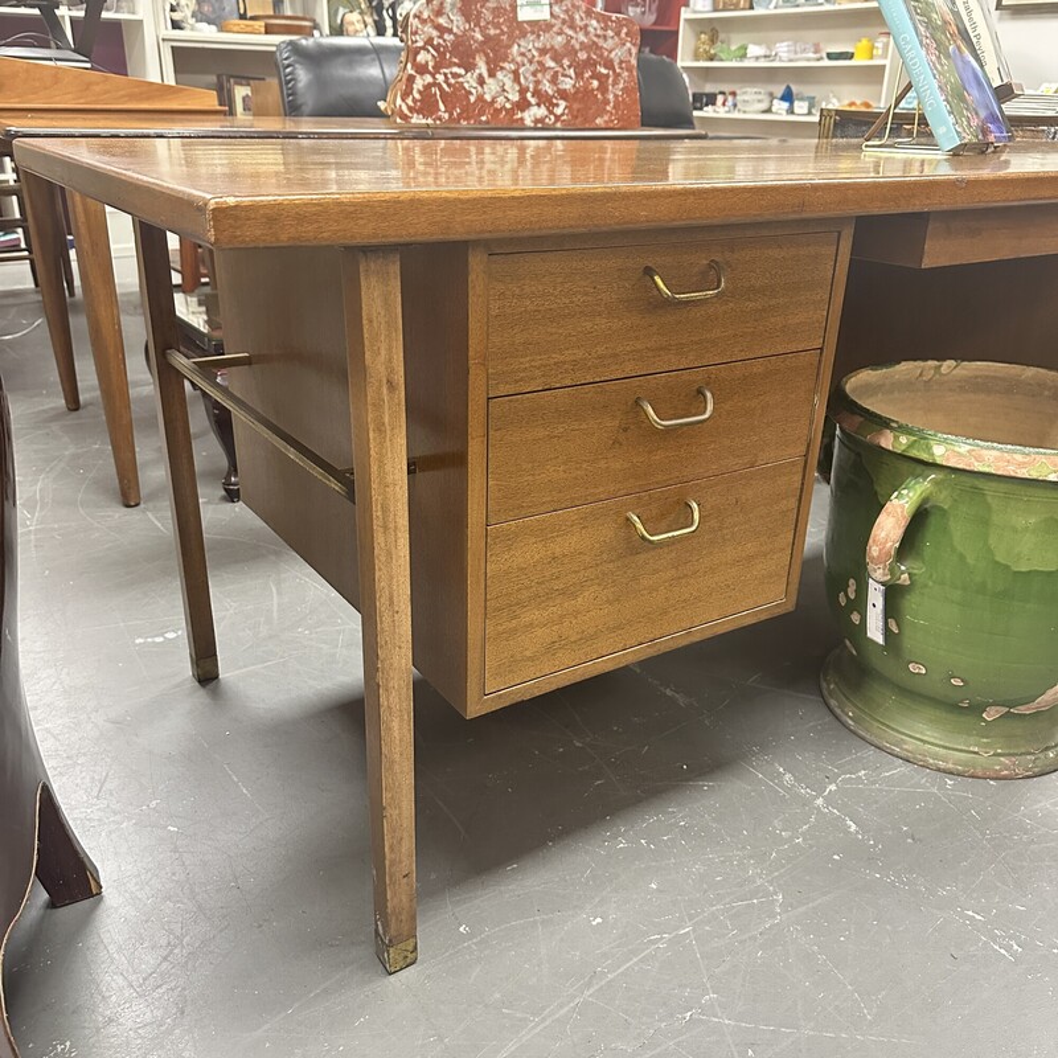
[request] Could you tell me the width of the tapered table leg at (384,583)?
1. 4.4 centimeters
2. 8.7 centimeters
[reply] 1
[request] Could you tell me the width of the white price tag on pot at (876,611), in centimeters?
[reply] 1.9 centimeters
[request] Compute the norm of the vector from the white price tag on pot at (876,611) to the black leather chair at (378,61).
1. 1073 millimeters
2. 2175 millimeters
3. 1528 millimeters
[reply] 3
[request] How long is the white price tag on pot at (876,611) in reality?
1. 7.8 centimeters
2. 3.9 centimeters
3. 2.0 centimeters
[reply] 1
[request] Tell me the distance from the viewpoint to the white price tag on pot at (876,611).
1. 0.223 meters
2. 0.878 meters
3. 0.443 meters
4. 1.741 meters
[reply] 4
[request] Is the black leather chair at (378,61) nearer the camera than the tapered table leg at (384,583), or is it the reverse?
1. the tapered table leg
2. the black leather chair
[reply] 1
